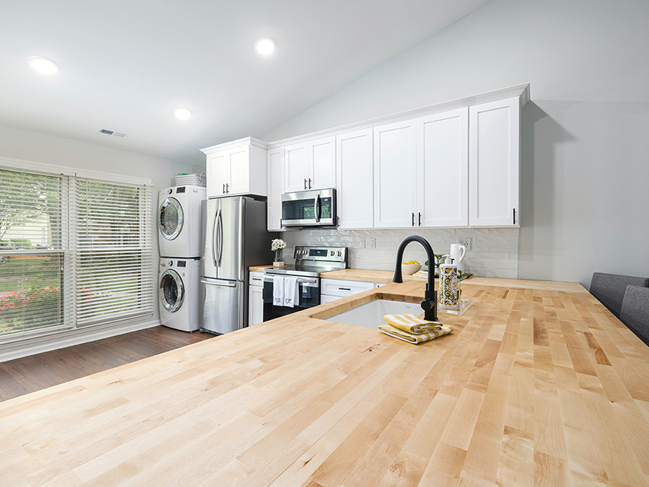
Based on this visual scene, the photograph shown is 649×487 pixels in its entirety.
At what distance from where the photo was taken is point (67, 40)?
2411mm

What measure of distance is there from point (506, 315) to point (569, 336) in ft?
0.97

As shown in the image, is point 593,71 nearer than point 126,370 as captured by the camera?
No

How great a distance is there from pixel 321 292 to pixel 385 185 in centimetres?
124

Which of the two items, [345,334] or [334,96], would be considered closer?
[345,334]

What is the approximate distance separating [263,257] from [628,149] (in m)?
3.63

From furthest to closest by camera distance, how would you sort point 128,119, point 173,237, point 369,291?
point 173,237, point 128,119, point 369,291

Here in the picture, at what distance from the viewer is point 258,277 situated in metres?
3.70

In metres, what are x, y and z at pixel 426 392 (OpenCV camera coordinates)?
(0.22, 0.33, 0.68)

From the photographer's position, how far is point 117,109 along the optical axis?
3296 mm

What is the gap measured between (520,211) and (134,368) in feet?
9.68

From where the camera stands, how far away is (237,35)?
2647 mm

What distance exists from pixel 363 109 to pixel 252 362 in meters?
3.38

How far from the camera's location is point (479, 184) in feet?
8.51

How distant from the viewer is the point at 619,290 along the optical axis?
2.03m

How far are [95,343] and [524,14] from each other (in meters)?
5.57

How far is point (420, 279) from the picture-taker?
2.69m

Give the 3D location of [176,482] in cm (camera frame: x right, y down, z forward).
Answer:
(-20, 32, 43)

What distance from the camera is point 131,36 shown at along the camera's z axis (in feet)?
8.17

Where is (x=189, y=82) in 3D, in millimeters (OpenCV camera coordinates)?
(-1307, -1556, 3086)

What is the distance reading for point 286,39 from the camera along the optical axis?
275 cm

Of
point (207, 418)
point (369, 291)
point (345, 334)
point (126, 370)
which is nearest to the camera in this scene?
point (207, 418)

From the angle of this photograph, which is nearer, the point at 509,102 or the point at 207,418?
the point at 207,418
